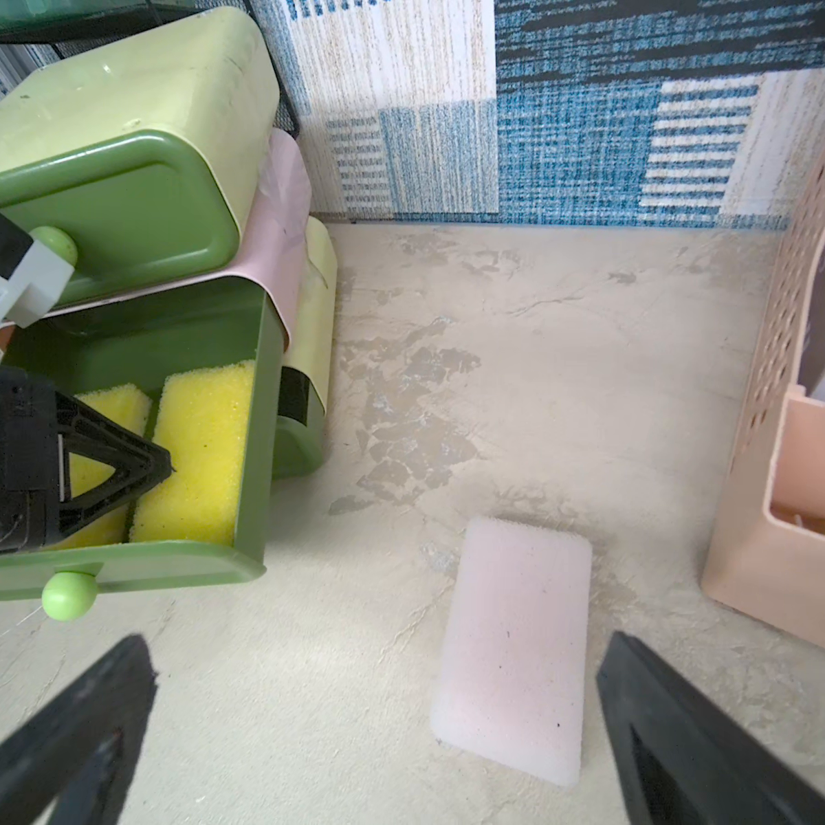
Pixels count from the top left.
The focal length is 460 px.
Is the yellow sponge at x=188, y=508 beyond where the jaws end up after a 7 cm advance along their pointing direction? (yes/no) Yes
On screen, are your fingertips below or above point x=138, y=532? Below
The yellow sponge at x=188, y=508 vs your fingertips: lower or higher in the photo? Higher
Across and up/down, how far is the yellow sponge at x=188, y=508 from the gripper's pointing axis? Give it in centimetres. Left: 11.0 cm and down: 7.7 cm
